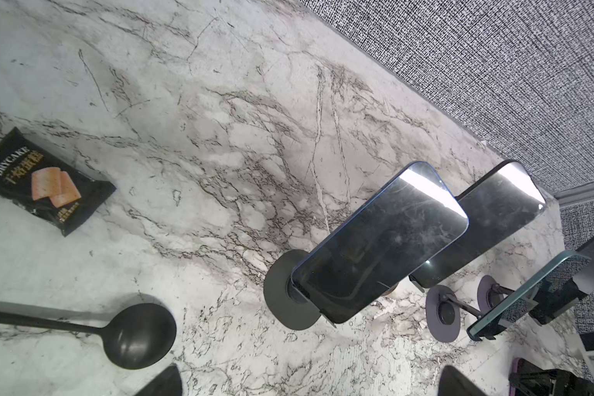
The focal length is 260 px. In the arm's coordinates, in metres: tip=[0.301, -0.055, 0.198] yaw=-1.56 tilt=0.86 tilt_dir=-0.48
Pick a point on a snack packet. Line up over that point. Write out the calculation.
Snack packet: pixel (17, 172)
Where the gripper would land: (214, 334)
Gap right in the picture ≈ -0.152 m
Gap up in the picture ≈ 0.115 m
Picture right, in the arm's axes = (cos(yaw), sin(yaw)) = (cos(-1.56), sin(-1.56)) = (0.011, -1.000)
Picture up, in the arm's axes = (-sin(yaw), cos(yaw)) = (1.000, 0.011)
Move = gap right × picture right + gap up × picture up = -0.152 × (0.011, -1.000) + 0.115 × (1.000, 0.011) = (0.113, 0.153) m
New position = tip + move = (0.301, -0.055) + (0.113, 0.153) = (0.414, 0.098) m
Length of the move = √(0.113² + 0.153²) = 0.190 m
Lined up to begin with (within 0.02 m)? 0.190 ≥ 0.02, so no
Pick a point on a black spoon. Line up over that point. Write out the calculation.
Black spoon: pixel (139, 335)
Where the gripper would land: (214, 334)
Gap right in the picture ≈ -0.061 m
Gap up in the picture ≈ 0.004 m
Picture right, in the arm's axes = (cos(yaw), sin(yaw)) = (cos(-1.56), sin(-1.56)) = (0.011, -1.000)
Picture up, in the arm's axes = (-sin(yaw), cos(yaw)) = (1.000, 0.011)
Move = gap right × picture right + gap up × picture up = -0.061 × (0.011, -1.000) + 0.004 × (1.000, 0.011) = (0.003, 0.061) m
New position = tip + move = (0.301, -0.055) + (0.003, 0.061) = (0.304, 0.006) m
Length of the move = √(0.003² + 0.061²) = 0.061 m
Lined up to begin with (within 0.02 m)? 0.061 ≥ 0.02, so no
